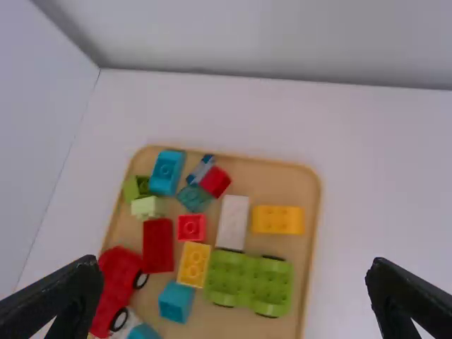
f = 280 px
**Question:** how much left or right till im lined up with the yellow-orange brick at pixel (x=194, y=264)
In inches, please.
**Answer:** 1.7 left

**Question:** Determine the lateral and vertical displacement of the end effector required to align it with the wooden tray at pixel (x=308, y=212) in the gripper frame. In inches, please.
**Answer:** 3.6 right; 4.6 down

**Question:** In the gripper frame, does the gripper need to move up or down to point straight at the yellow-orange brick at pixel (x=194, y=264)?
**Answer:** down

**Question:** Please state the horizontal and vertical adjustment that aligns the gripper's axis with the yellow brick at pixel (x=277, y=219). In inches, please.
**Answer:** 2.1 right; 4.6 down

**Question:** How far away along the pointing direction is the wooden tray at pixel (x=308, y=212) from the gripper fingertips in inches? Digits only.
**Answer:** 8.2

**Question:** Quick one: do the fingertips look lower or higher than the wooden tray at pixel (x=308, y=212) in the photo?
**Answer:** lower

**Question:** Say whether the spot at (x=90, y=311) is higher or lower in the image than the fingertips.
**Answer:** lower

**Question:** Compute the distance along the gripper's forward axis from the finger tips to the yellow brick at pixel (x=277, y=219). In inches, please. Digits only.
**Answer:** 7.6

